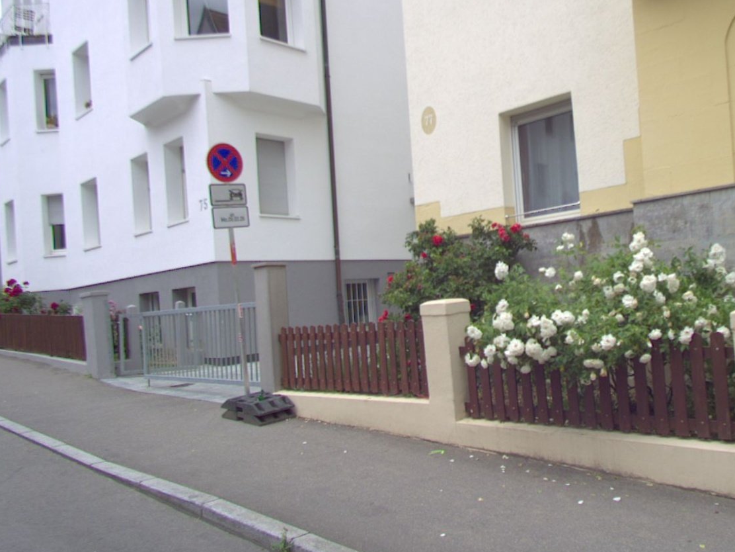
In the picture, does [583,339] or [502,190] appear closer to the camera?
[583,339]

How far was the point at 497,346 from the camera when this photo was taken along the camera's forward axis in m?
4.57

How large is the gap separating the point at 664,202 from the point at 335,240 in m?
8.79

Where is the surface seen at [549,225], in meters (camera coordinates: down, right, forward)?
(-0.58, 2.13, 7.50)

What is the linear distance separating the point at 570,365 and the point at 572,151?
421 centimetres

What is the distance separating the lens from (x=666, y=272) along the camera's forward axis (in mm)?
4744

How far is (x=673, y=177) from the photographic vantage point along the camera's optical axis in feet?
19.4

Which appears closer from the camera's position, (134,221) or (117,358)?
(117,358)

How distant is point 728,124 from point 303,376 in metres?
4.89

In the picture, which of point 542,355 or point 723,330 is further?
point 542,355

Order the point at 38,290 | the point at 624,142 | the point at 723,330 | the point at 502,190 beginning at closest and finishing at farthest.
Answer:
1. the point at 723,330
2. the point at 624,142
3. the point at 502,190
4. the point at 38,290

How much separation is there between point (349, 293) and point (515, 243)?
286 inches

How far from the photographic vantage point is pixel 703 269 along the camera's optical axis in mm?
5362

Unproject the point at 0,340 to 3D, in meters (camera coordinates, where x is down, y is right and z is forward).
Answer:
(1.43, -8.23, 16.41)

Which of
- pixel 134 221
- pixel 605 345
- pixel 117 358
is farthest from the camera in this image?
pixel 134 221

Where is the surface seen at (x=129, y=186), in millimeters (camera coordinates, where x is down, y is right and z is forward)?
(-1850, -5012, 15107)

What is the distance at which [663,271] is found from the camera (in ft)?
13.2

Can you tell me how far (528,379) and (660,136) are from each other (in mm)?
3006

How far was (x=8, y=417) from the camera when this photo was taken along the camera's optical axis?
8484 mm

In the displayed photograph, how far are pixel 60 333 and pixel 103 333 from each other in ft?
6.79

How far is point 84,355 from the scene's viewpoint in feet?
38.8

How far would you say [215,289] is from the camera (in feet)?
40.9

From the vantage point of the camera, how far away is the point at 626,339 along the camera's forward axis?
396cm
